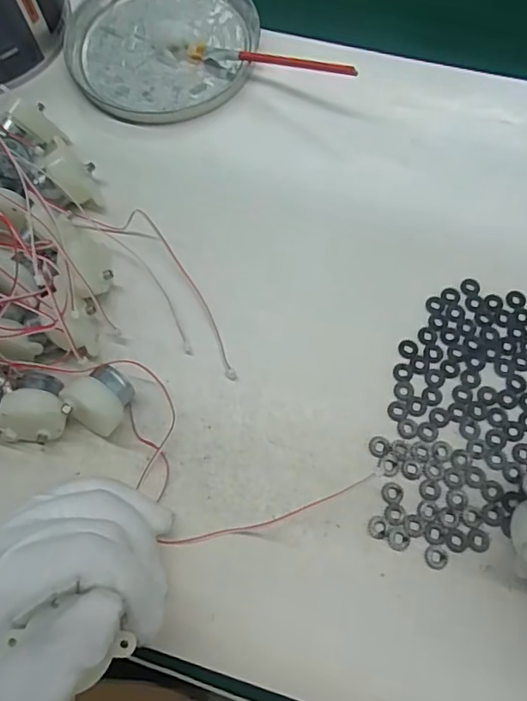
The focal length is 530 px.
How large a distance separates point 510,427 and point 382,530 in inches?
3.36

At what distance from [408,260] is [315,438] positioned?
11.8 centimetres

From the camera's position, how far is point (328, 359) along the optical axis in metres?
0.290

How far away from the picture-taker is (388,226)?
0.315 metres

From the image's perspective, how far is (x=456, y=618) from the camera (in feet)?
0.794

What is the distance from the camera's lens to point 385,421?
0.275 m

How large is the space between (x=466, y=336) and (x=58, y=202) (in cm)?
24.6

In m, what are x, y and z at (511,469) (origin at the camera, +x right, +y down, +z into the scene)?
(0.123, 0.059, 0.263)

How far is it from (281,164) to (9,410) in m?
0.213

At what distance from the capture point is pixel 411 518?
258mm

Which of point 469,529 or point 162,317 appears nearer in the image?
point 469,529

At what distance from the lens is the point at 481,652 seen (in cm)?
23.7

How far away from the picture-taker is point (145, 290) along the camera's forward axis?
0.305 m

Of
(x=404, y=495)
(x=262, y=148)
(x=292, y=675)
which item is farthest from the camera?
(x=262, y=148)

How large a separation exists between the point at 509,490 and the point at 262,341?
14.6 cm

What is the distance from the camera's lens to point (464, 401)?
27.6cm

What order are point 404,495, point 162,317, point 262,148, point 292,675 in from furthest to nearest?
point 262,148 > point 162,317 > point 404,495 > point 292,675

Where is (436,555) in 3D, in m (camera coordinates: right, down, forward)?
(0.082, 0.098, 0.251)

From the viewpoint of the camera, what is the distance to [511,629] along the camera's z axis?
0.781 feet

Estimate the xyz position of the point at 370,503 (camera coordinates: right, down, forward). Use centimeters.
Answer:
(5.3, 7.6, 26.2)

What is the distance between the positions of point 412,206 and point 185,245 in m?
0.138

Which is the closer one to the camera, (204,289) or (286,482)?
(286,482)

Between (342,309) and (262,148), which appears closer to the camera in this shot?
(342,309)
